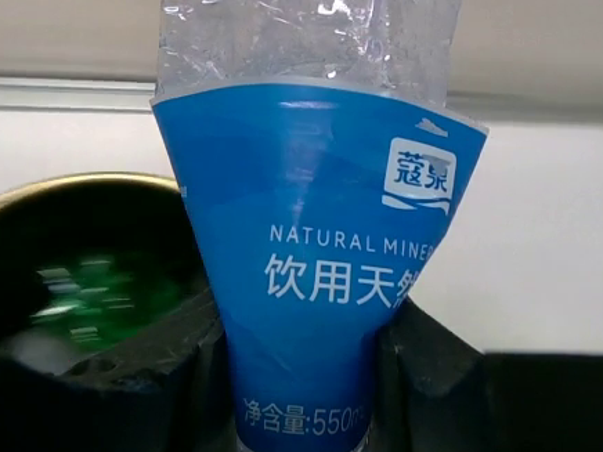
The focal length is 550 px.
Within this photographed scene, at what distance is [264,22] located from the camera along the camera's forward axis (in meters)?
0.11

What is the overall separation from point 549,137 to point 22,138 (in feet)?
2.11

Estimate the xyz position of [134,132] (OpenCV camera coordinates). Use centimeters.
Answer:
(-18.8, -10.7, 62.3)

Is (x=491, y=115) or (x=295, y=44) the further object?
(x=491, y=115)

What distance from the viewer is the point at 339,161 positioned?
0.294ft

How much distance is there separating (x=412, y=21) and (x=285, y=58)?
28mm

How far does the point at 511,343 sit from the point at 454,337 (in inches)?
21.16

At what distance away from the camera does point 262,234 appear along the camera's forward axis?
9.1 cm

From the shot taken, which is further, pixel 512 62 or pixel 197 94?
pixel 512 62

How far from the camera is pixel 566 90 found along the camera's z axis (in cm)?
69.5

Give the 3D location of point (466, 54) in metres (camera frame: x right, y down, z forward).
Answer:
(0.197, -0.205, 0.630)

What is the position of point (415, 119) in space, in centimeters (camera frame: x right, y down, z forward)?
(2.0, -1.9, 9.3)

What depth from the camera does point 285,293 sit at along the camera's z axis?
9.1 centimetres

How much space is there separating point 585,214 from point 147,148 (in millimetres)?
537

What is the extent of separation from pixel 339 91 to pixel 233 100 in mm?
18

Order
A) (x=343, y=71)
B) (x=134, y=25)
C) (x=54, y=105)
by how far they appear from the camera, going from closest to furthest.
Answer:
(x=343, y=71)
(x=134, y=25)
(x=54, y=105)

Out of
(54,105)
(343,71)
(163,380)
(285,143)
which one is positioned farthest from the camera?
(54,105)

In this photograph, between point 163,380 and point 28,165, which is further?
point 28,165

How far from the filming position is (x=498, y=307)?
1.943 ft

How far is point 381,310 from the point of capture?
94 millimetres

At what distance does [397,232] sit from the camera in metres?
0.09

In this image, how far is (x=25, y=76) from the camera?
0.64m
